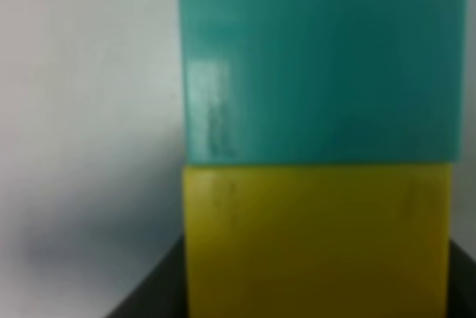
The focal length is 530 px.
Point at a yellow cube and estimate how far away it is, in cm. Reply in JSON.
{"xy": [317, 246], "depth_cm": 8.8}
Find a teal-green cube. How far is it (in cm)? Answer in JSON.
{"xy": [323, 32], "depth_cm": 8.3}
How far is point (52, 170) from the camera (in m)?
0.121
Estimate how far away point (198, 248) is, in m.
0.087
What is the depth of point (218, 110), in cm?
8.4
